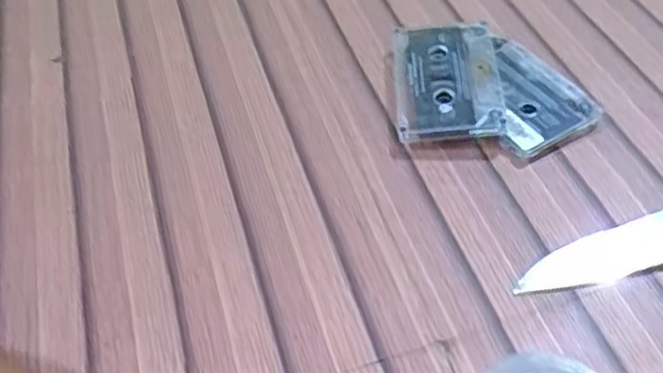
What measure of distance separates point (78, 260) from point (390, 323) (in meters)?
0.167

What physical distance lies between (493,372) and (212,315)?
13.6 centimetres

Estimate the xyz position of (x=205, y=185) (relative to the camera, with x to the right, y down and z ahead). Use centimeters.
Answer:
(-7.2, -0.1, 40.8)

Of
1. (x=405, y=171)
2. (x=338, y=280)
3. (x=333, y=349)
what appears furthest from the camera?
(x=405, y=171)

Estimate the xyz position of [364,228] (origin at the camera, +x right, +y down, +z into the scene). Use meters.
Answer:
(0.018, 0.023, 0.381)

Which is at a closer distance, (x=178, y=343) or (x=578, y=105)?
(x=178, y=343)

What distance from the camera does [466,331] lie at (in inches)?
12.99

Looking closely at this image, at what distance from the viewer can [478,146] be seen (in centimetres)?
40.8

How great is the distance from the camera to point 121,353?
0.336m

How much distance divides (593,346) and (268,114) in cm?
22.1

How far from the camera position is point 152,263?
373mm

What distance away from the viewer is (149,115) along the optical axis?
18.50 inches

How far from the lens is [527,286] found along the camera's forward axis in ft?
1.146

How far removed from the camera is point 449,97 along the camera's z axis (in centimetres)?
41.8

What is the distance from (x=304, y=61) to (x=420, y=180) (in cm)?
16.1

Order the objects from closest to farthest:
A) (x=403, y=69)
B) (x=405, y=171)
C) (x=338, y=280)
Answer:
1. (x=338, y=280)
2. (x=405, y=171)
3. (x=403, y=69)

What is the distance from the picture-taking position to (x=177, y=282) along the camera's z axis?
361mm

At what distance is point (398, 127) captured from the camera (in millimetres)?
410

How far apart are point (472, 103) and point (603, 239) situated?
114 millimetres

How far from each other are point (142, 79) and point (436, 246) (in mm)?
246

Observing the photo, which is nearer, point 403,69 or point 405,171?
point 405,171

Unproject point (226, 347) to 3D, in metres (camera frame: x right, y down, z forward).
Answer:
(-0.049, 0.075, 0.333)

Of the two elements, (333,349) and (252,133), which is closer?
(333,349)
